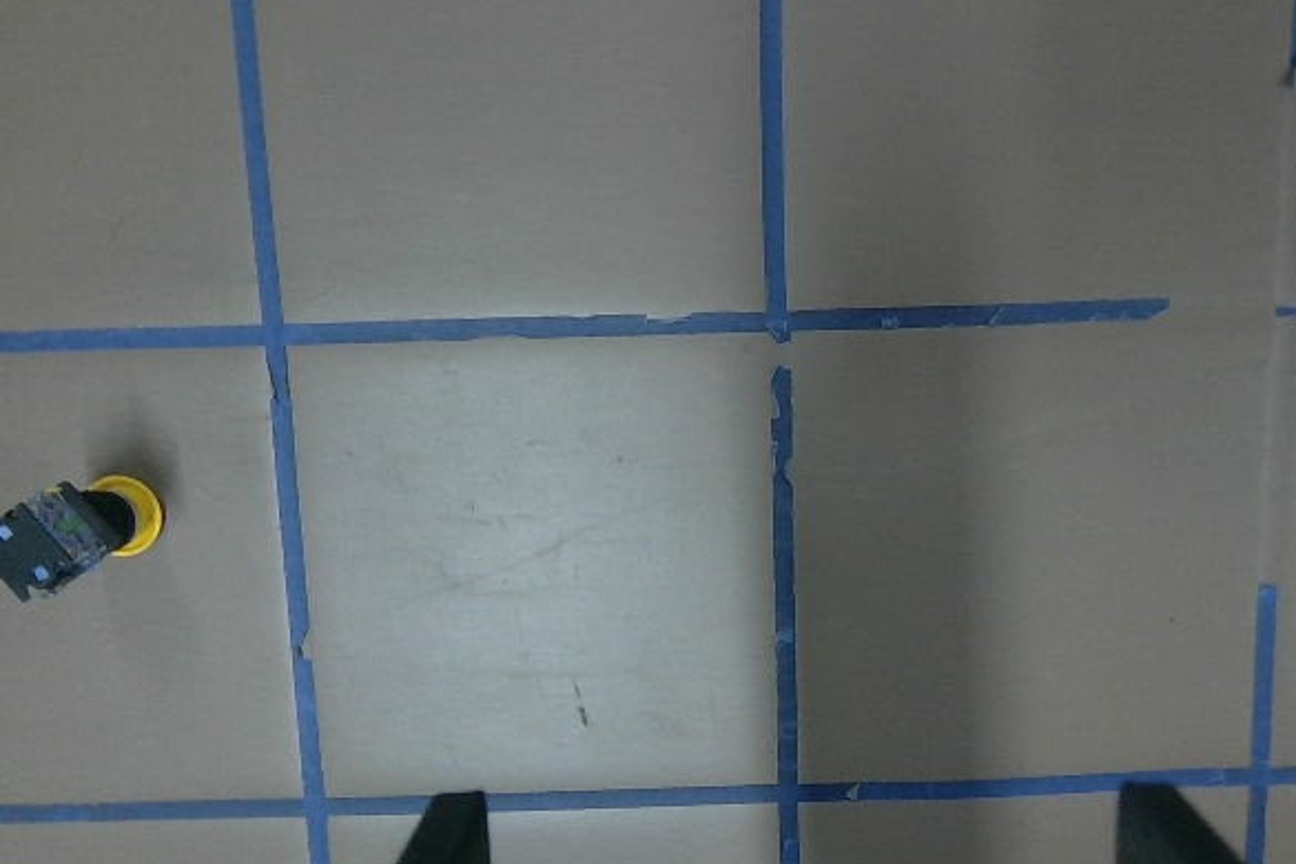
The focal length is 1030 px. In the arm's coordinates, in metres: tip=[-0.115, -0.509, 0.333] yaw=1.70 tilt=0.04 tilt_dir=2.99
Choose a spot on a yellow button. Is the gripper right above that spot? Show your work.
Yellow button: at (149, 512)
Spot straight below the gripper: (738, 504)
Offset right in the picture ≈ -0.285 m
Offset up in the picture ≈ 0.004 m
Picture right, in the arm's axes = (cos(yaw), sin(yaw)) = (cos(1.70), sin(1.70)) = (-0.129, 0.992)
Picture up, in the arm's axes = (-sin(yaw), cos(yaw)) = (-0.992, -0.129)
Move = offset right × picture right + offset up × picture up = -0.285 × (-0.129, 0.992) + 0.004 × (-0.992, -0.129) = (0.033, -0.283) m
New position = tip + move = (-0.115, -0.509) + (0.033, -0.283) = (-0.082, -0.792) m
Distance to move = √(0.033² + (-0.283)²) = 0.285 m
Lined up (within 0.02 m)? 0.285 ≥ 0.02, so no
